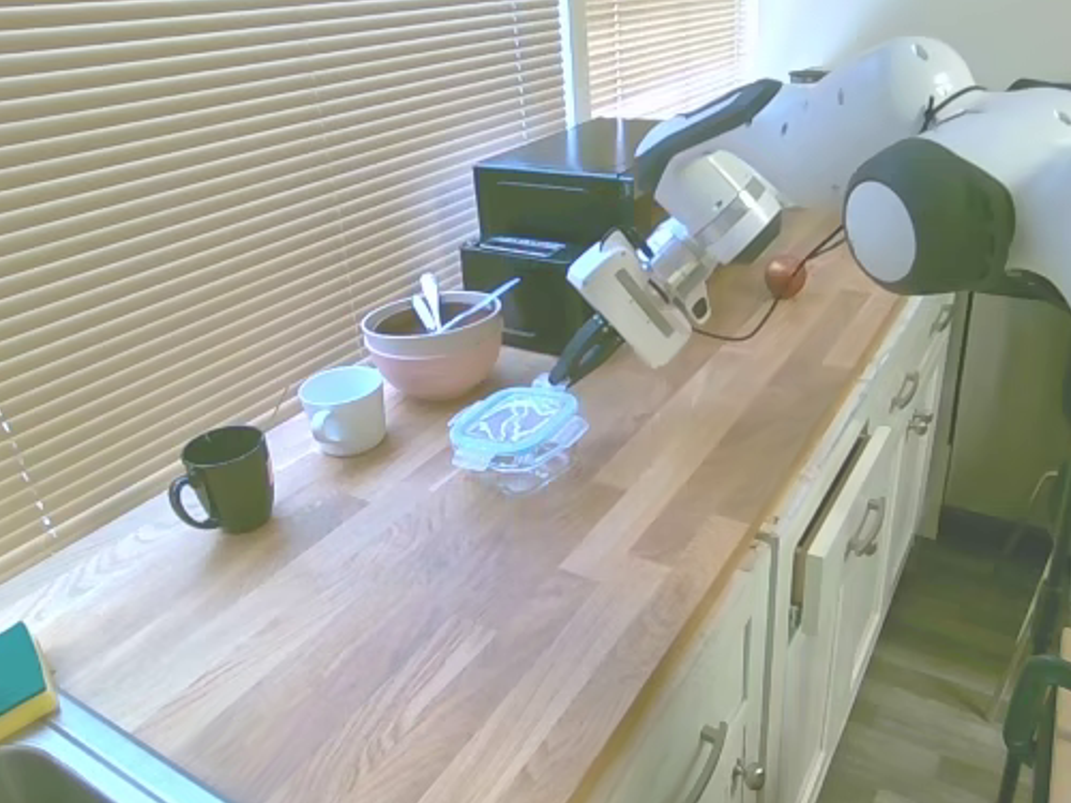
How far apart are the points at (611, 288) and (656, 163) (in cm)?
15.9
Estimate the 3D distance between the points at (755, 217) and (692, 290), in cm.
14.3
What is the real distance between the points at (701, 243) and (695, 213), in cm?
4.0
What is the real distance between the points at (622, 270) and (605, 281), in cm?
2.6
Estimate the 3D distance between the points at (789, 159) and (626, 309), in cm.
32.0
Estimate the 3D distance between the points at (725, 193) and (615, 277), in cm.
16.1
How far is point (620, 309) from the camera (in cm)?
99.8
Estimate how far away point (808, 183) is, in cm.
73.1
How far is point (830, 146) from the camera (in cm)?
68.0
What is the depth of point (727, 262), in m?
0.928
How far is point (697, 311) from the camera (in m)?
1.045
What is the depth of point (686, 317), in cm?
104.8
